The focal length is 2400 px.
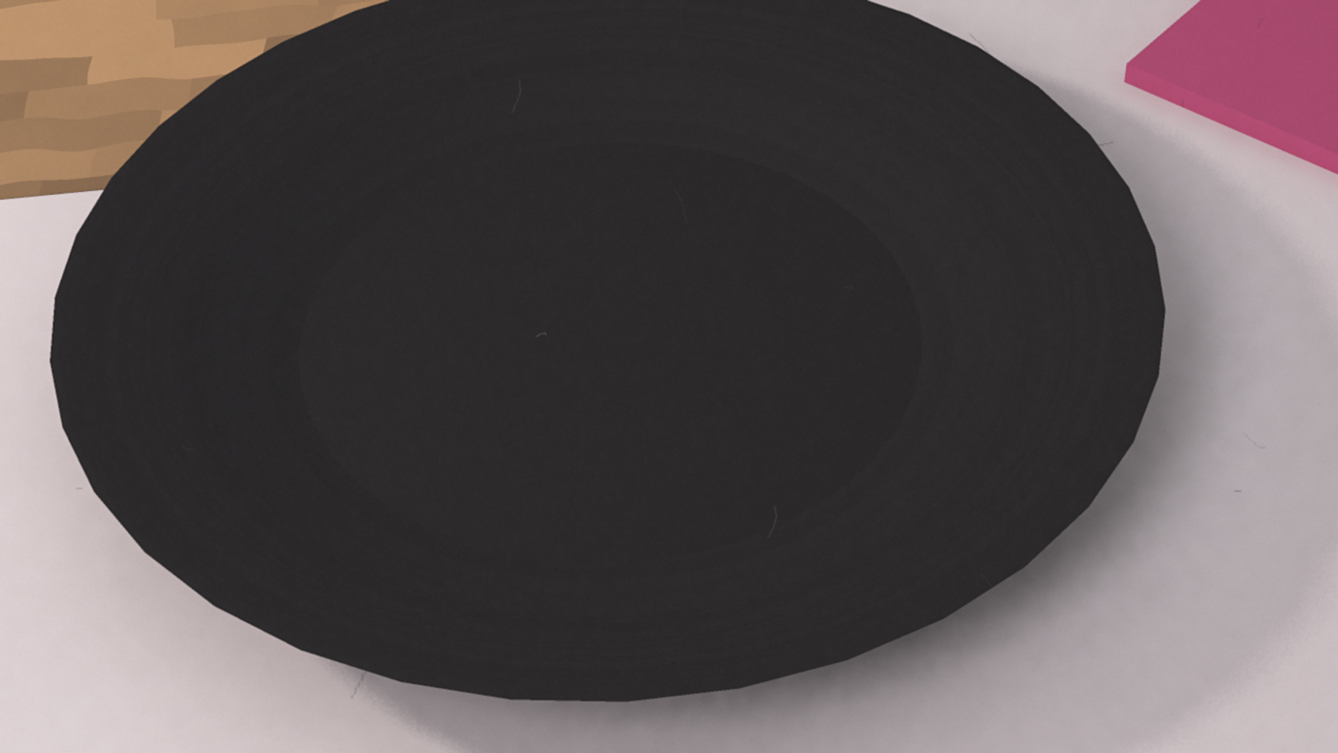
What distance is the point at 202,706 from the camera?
0.524m

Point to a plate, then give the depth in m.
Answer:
[607,339], 0.602 m

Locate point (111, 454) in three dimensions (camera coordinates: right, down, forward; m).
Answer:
(-0.127, 0.018, 0.549)

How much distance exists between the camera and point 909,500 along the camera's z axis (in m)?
0.552

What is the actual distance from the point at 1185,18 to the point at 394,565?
0.299 m

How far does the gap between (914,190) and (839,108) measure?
0.037 metres

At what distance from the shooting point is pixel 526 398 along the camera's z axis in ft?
1.924

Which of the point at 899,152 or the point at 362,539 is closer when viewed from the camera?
the point at 362,539

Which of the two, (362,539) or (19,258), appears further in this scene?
(19,258)

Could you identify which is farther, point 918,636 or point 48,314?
point 48,314

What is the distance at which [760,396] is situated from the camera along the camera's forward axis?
586 millimetres

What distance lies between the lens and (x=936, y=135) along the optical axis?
642mm

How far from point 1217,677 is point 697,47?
244 mm

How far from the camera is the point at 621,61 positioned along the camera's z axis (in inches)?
26.50

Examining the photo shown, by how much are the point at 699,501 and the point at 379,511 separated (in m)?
0.074

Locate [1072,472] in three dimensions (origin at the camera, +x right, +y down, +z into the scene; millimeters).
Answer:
(91, 22, 539)

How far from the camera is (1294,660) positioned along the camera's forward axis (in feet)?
1.730

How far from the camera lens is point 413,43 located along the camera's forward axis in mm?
670
